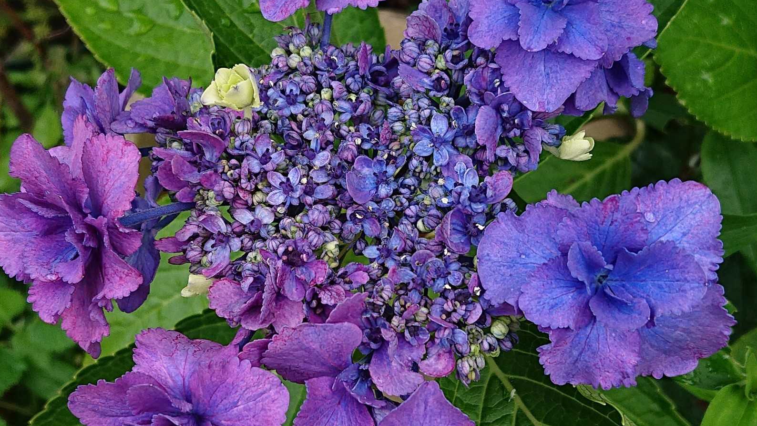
**Question:** Measured side to side, is the pink-tinged hydrangea floret seen at (614,280) larger than 2 cm?
**Answer:** Yes.

**Question:** Depth reading at the pink-tinged hydrangea floret seen at (614,280)? Answer in cm.
**Answer:** As far as I can tell, the pink-tinged hydrangea floret seen at (614,280) is 18.9 cm from the camera.

**Question:** What is the distance between the dense floret cluster seen at (366,238) and the pink-tinged hydrangea floret seen at (614,280), measured point to point? Answer in cm.
**Answer:** From the dense floret cluster seen at (366,238) to the pink-tinged hydrangea floret seen at (614,280) it is 5.1 cm.

**Question:** What distance is the dense floret cluster seen at (366,238) from the camera at? Answer in cm.
**Answer:** The dense floret cluster seen at (366,238) sits 21.9 cm from the camera.

